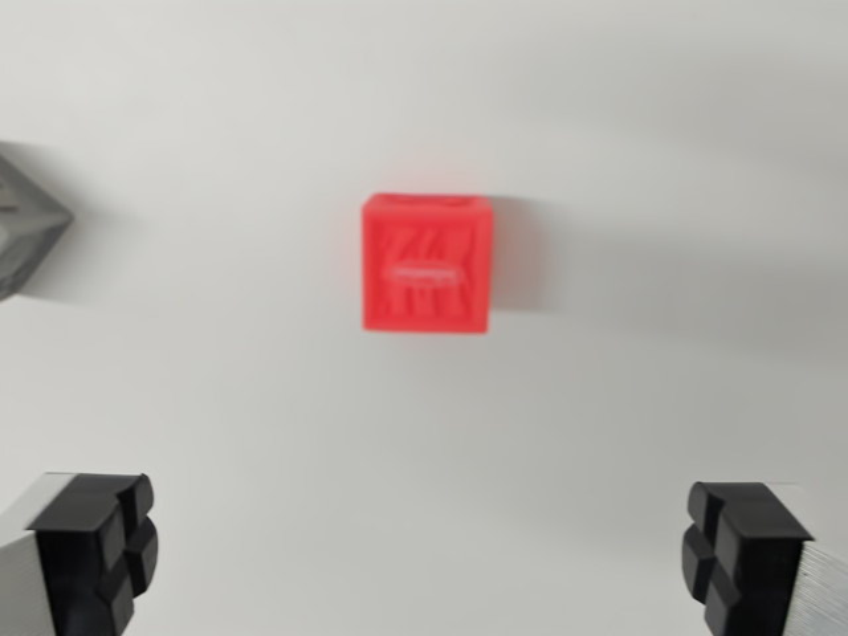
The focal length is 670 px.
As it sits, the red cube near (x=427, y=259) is 2 in tall.
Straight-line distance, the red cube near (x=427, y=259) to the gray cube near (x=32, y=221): 7 in.
